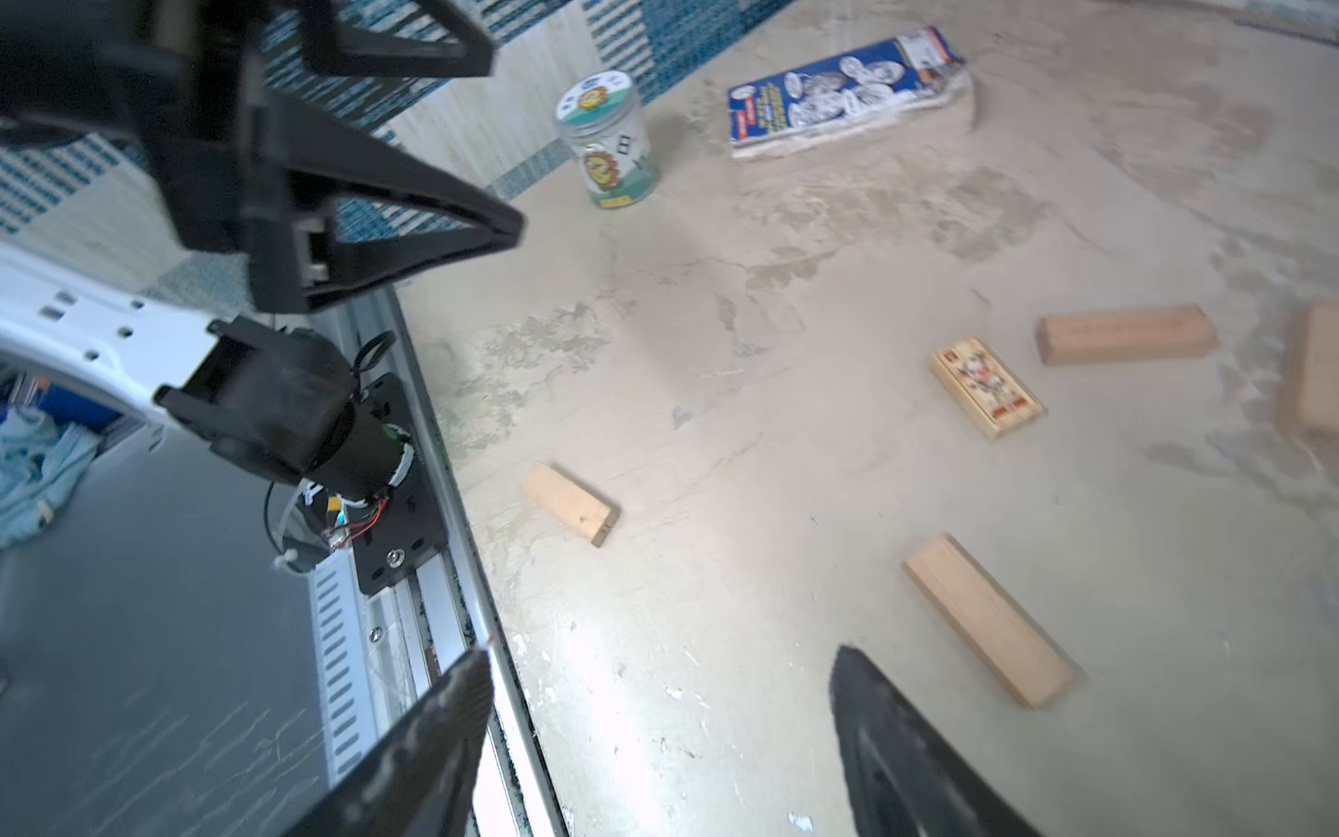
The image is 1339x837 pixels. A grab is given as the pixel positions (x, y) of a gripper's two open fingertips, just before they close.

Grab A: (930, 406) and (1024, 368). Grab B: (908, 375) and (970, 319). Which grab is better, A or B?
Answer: A

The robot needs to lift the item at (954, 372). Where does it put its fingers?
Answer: [[941, 409], [1019, 372]]

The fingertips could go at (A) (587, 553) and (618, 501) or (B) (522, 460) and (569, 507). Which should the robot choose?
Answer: A

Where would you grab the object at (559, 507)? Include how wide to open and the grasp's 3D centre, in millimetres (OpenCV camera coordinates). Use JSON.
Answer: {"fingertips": [[550, 534], [589, 476]], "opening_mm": 46, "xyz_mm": [-66, 62, 339]}

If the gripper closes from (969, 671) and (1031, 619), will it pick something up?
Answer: Yes

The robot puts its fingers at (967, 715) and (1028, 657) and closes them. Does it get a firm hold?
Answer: No

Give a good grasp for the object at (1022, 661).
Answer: [[939, 647], [1013, 589]]

